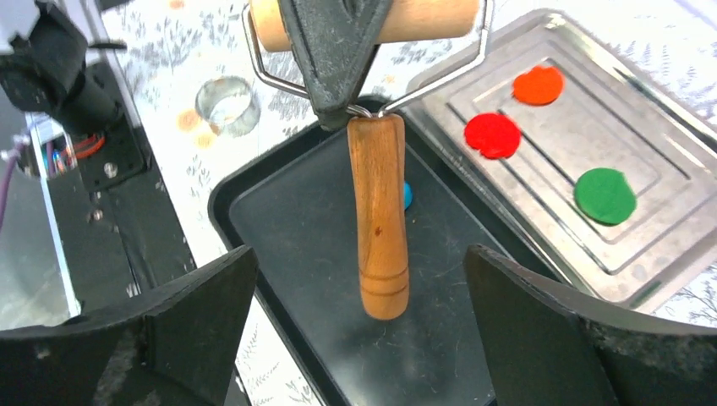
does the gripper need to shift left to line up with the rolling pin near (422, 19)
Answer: no
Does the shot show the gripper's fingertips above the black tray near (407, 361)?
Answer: yes
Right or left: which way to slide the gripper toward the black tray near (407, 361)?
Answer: right
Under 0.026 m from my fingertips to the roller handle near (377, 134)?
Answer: no
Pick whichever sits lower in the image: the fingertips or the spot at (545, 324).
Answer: the spot at (545, 324)
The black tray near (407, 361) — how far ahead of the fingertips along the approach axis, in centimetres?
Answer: 2.4 cm
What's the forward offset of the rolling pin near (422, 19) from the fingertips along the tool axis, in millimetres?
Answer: 74 mm
